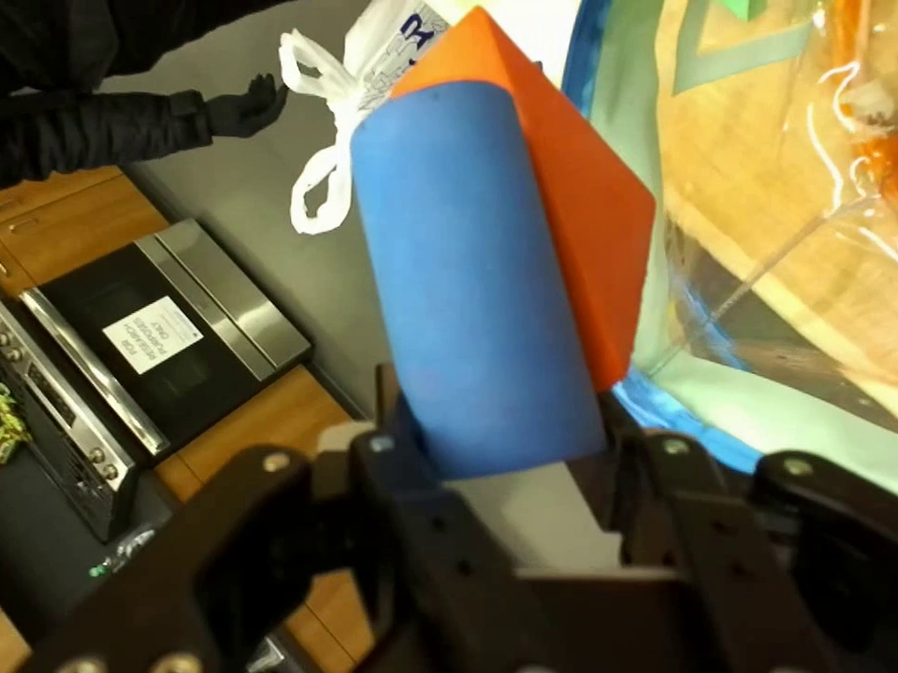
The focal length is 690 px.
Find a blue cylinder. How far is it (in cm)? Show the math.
Position in the image: (466, 269)
Opposite edges: (416, 93), (519, 469)
Size in the image = √((519 - 416)² + (469 - 93)²) = 390 px
Actual size ≈ 7.7 cm
Depth = focal length · actual size / size in the image = 690 · 7.7 / 390 = 13.6 cm
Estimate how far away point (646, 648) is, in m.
0.082
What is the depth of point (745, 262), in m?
0.501
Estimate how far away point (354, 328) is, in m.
2.522
